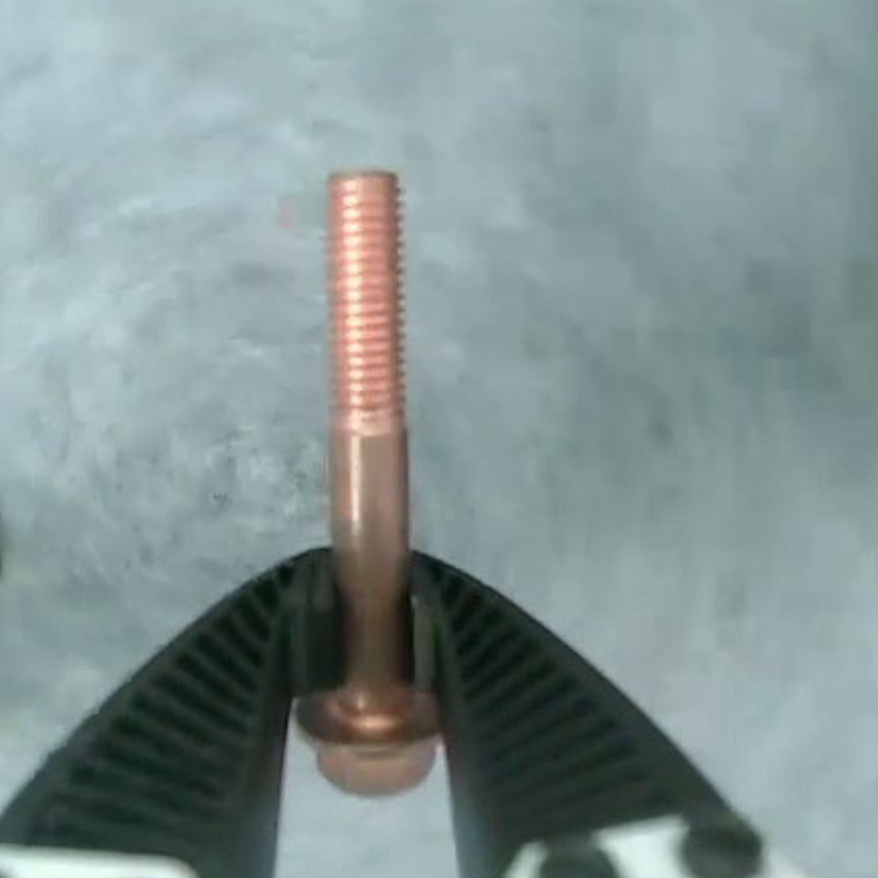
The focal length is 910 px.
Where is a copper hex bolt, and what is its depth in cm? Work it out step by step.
Pixel: (375, 717)
Edge pixels: (367, 170), (367, 792)
Apparent size = 792 − 170 = 622 px
Actual size ≈ 8.0 cm
Distance from the camera = focal length × actual size ÷ apparent size = 910 × 8.0 ÷ 622 = 11.7 cm
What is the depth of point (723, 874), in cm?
7.3
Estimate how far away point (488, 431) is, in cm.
18.8
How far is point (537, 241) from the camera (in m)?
0.171
